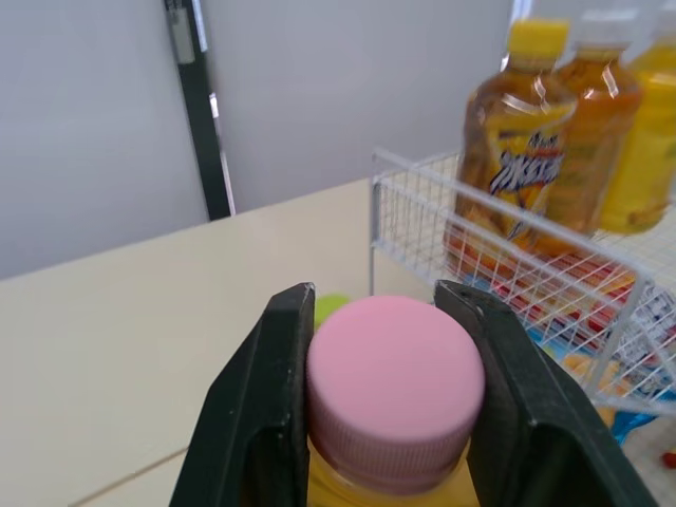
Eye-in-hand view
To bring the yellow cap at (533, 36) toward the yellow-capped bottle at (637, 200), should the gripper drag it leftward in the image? no
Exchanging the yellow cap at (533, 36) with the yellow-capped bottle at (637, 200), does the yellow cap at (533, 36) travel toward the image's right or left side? right
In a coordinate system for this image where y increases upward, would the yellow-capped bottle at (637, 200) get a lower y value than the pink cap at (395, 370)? no
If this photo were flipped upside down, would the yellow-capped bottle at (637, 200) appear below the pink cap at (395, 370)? yes
